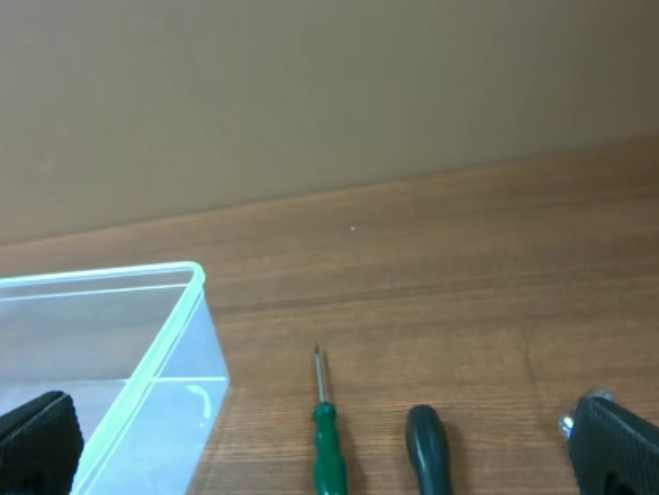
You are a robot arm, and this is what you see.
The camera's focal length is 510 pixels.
- Which one is more in the foreground, the point at 332,487 or the point at 367,227?
- the point at 332,487
- how much farther is the point at 158,93 compared to the point at 528,260
- about 0.161 meters
- In this photo, does the point at 147,91 lie less than 0.41 meters from the point the shot was taken from? (Y/N)
- N
- Depth reading at the point at 349,38?
- about 0.545 meters
- how far is it the point at 528,260 to the point at 332,487
- about 0.259 meters
